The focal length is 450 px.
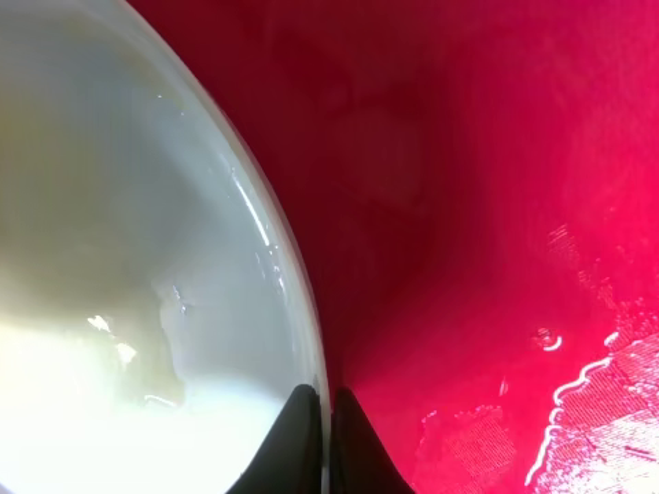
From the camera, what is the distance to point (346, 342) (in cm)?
9.7

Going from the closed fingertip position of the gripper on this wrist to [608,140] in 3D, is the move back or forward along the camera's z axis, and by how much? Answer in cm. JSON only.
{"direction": "back", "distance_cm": 2.2}

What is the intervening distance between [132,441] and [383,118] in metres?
0.103

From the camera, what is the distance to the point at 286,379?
10.0 centimetres

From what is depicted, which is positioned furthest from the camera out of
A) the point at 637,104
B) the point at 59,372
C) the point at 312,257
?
the point at 59,372

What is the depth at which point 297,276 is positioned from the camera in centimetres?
9.5

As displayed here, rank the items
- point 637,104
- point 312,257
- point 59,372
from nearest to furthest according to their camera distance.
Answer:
1. point 637,104
2. point 312,257
3. point 59,372

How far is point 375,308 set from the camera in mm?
93

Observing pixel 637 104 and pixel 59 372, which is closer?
pixel 637 104

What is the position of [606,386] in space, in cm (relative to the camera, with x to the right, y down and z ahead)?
(5.2, 2.6, 8.4)

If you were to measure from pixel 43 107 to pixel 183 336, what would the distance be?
0.196 feet

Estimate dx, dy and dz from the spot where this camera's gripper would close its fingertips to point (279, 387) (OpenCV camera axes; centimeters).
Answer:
(-1.0, -0.2, 0.6)

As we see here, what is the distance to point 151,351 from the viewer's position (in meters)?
0.108

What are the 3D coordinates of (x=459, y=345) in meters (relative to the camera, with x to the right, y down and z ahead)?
(0.026, 0.020, 0.090)

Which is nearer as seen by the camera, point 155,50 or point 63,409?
point 155,50

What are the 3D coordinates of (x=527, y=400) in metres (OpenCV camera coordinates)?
(0.040, 0.031, 0.089)

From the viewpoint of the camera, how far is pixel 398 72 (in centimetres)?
7.9

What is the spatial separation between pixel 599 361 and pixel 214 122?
0.287 feet

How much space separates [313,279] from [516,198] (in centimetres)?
4.3

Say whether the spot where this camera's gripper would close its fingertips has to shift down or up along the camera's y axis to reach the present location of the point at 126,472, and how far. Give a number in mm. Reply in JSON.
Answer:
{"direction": "down", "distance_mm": 27}

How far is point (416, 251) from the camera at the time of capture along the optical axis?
0.088 m

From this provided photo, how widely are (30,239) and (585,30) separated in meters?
0.124

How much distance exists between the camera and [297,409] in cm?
8.0

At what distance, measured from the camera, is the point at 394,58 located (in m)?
0.079

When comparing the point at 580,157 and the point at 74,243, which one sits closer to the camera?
the point at 580,157

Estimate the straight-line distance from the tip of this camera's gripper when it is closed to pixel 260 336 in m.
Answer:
0.020
